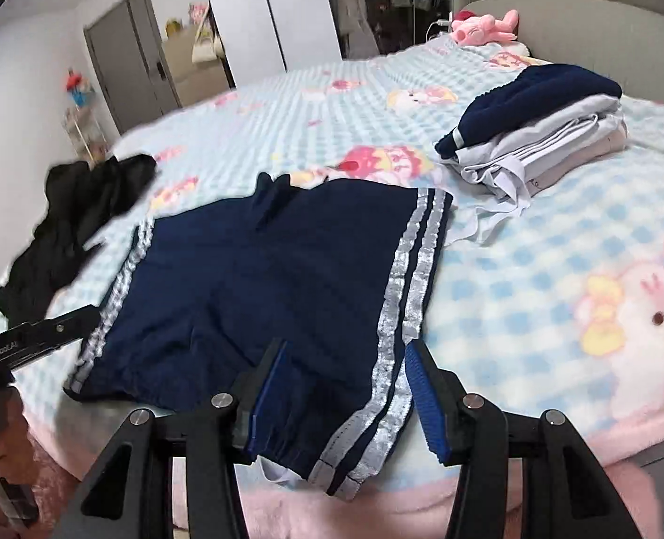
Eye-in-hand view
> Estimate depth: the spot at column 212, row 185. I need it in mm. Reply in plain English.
The camera is separated from the spot at column 212, row 185 by 417mm.
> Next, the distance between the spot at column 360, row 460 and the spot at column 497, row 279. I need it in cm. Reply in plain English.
The actual distance between the spot at column 360, row 460 and the spot at column 497, row 279 is close to 13.8cm.
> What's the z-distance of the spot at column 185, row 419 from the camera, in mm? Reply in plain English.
The camera sees the spot at column 185, row 419 at a depth of 70mm.
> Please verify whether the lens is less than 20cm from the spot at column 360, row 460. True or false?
True.
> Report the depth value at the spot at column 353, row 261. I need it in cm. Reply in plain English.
The spot at column 353, row 261 appears at a camera distance of 21.1cm.
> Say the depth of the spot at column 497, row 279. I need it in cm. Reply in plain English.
Relative to the camera, the spot at column 497, row 279 sits at a depth of 16.9cm.
